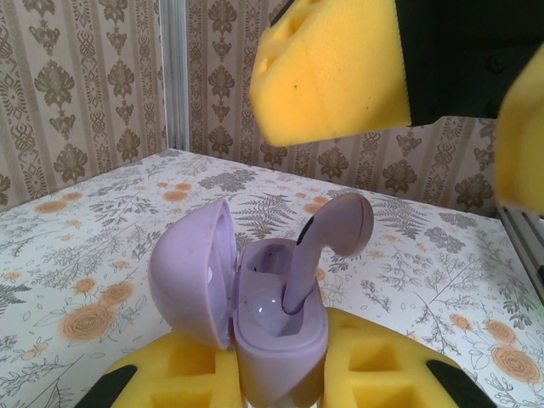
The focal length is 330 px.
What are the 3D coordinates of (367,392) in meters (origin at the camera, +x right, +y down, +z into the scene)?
(0.017, 0.035, 0.060)

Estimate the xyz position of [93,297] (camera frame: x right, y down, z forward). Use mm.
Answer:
(-186, 95, 336)

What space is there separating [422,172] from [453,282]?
1.010 feet

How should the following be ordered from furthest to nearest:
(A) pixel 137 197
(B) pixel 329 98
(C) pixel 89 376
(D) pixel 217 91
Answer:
(D) pixel 217 91
(A) pixel 137 197
(C) pixel 89 376
(B) pixel 329 98

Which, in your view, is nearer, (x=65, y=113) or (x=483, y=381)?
(x=483, y=381)

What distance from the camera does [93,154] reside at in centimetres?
63.7

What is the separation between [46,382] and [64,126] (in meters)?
0.46

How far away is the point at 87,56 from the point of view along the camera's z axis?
57.9 cm

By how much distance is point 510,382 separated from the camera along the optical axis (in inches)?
11.25

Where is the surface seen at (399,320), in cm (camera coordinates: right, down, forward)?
(12.9, 12.1, 34.2)

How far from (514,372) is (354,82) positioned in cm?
33.6

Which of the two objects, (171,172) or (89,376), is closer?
(89,376)

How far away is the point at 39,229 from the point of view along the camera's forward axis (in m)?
0.44

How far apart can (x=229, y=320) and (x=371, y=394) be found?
3.2 centimetres

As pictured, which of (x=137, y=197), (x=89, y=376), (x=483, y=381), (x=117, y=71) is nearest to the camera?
(x=89, y=376)

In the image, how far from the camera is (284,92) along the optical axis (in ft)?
0.27

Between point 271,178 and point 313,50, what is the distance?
590 mm

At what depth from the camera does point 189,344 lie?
7.3cm

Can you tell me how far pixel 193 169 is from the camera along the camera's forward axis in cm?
68.1

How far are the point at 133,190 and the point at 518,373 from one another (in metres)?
0.56

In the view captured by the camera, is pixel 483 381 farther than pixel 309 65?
Yes

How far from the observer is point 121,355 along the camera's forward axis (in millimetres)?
278

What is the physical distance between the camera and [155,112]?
77.2 cm
